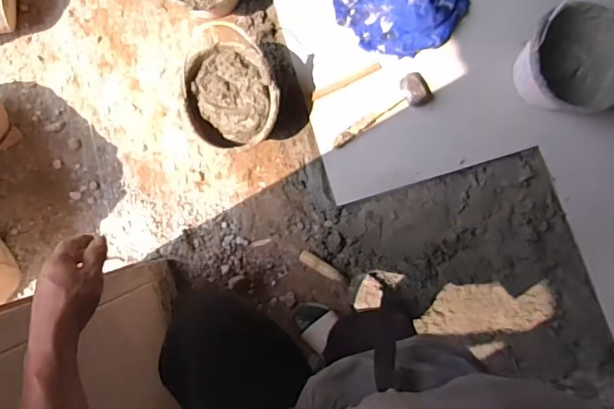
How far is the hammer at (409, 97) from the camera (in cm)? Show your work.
Opposite edges: (333, 144), (433, 94)
Real span parallel to the image plane ≈ 32.2 cm
Apparent span = sqrt((433 - 333)^2 + (144 - 94)^2) = 112 px
Focal length ≈ 470 px
Depth = focal length * real span / apparent span = 470 * 32.2 / 112 = 135.1 cm
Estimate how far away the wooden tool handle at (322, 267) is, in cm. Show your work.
Opposite edges: (299, 254), (345, 280)
Real span parallel to the image plane ≈ 14.5 cm
Apparent span = sqrt((345 - 299)^2 + (280 - 254)^2) = 53 px
Depth = focal length * real span / apparent span = 470 * 14.5 / 53 = 128.6 cm
